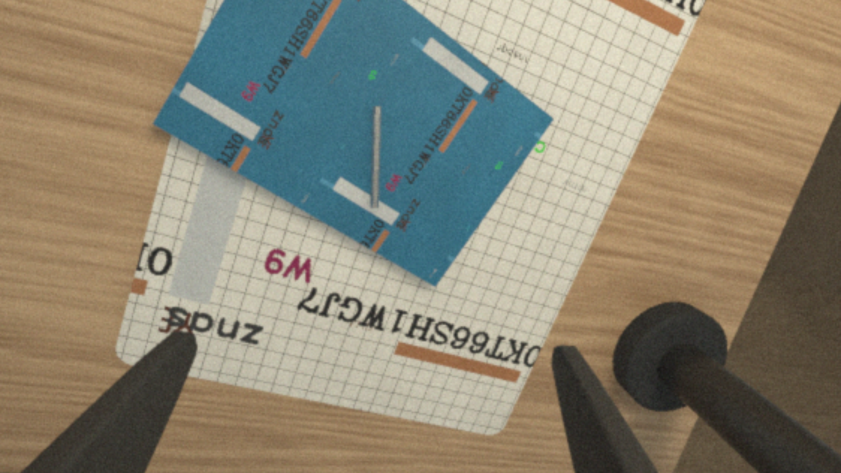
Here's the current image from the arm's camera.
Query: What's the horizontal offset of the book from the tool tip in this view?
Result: 4.9 cm to the left
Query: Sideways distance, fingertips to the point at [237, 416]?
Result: 11.9 cm to the left
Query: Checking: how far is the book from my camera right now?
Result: 29.1 cm
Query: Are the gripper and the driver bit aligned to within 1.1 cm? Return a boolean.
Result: false
